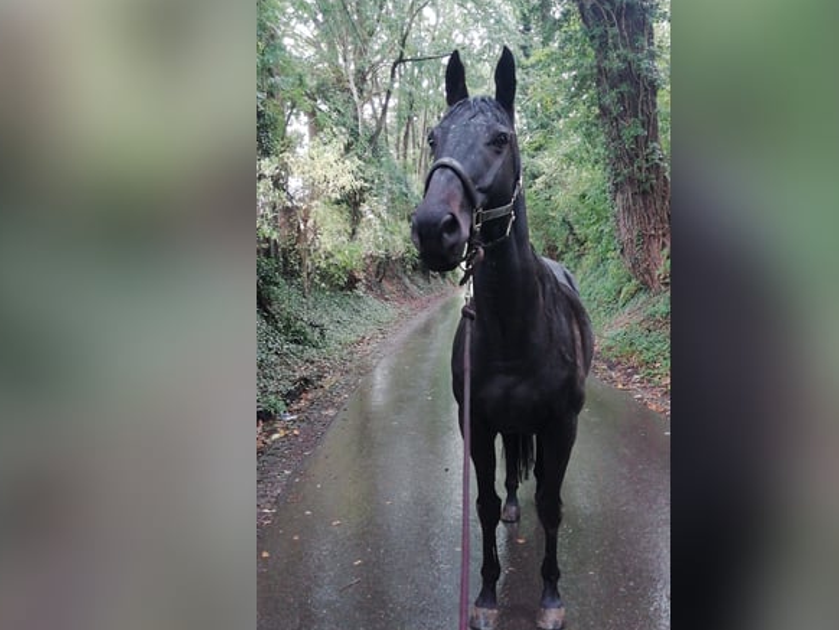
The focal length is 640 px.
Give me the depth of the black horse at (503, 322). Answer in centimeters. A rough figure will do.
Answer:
223 cm.
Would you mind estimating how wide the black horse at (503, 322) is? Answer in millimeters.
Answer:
448 mm.
